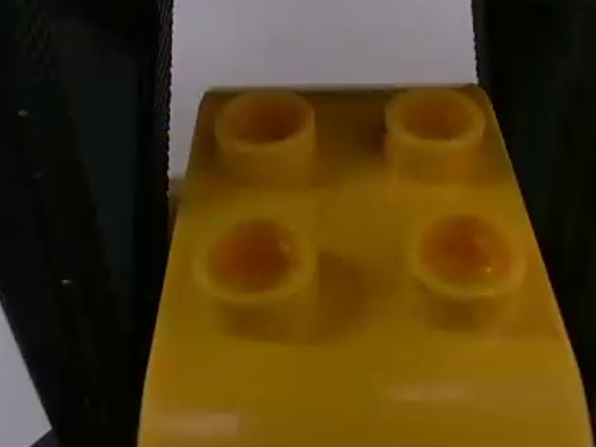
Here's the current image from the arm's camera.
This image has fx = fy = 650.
> How much is the distance from the surface at (318, 226) to the surface at (529, 254)? A rough figure will do.
It comes to 2 cm.
> the depth at the surface at (185, 428)? A rough figure will do.
Close to 5 cm.
> What depth would a depth sensor at the camera report for the surface at (251, 172)? A rough figure will do.
The surface at (251, 172) sits about 7 cm away.
> depth of the surface at (302, 153)
A rough figure will do.
That's 7 cm.
> what is distance between the surface at (185, 428) and the surface at (565, 415)
A rough figure will do.
Close to 3 cm.
> Let me know the depth of the surface at (529, 254). A rough figure will do.
I'd say 6 cm.
